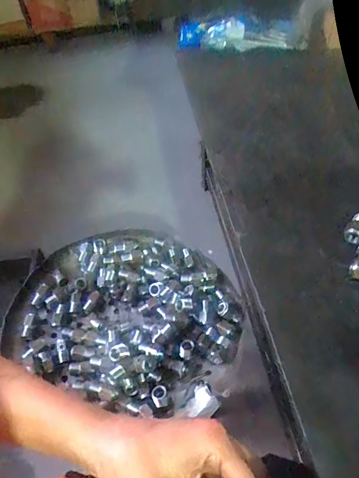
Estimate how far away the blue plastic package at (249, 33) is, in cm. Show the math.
Edge pixels: (176, 36), (304, 37)
Real size ≈ 25.5 cm
Apparent size = √((304 − 176)² + (37 − 36)²) = 128 px
Focal length ≈ 380 px
Depth = focal length × real size / apparent size = 380 × 25.5 / 128 = 75.7 cm
